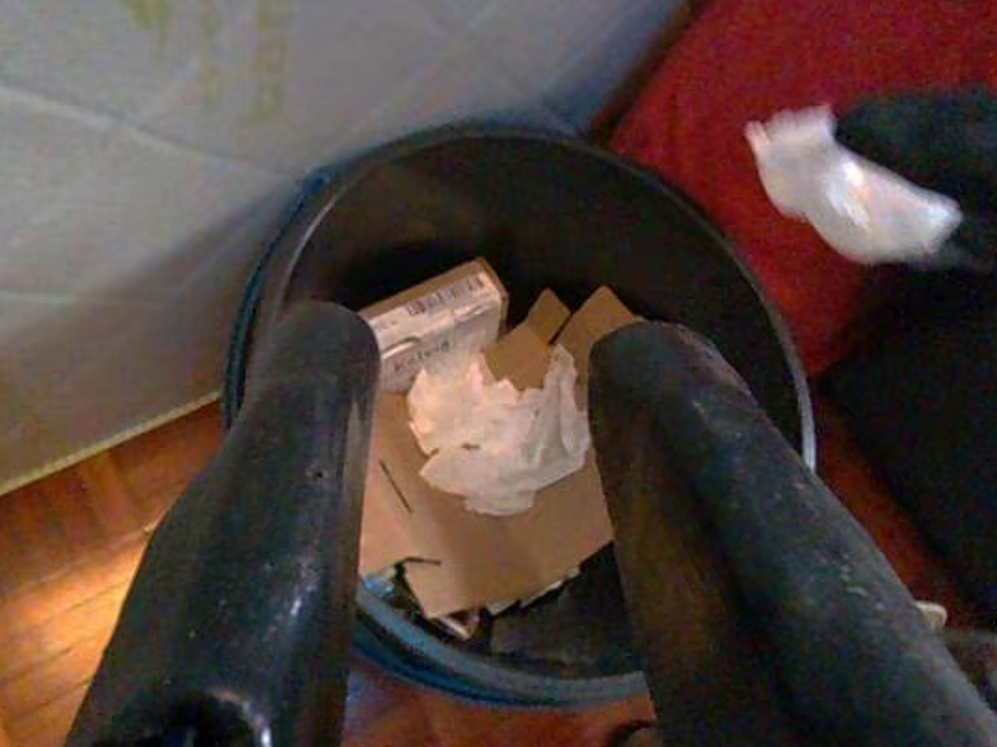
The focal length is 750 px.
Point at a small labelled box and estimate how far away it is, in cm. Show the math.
Position in the image: (434, 309)
Endpoints: (418, 284), (448, 350)
Span in the image = sqrt((448 - 418)^2 + (350 - 284)^2) = 72 px
Physical span: about 4.8 cm
Depth = focal length * physical span / span in the image = 750 * 4.8 / 72 = 50.0 cm
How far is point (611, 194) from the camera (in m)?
0.444
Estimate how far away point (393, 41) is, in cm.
31.0
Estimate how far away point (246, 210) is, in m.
0.364
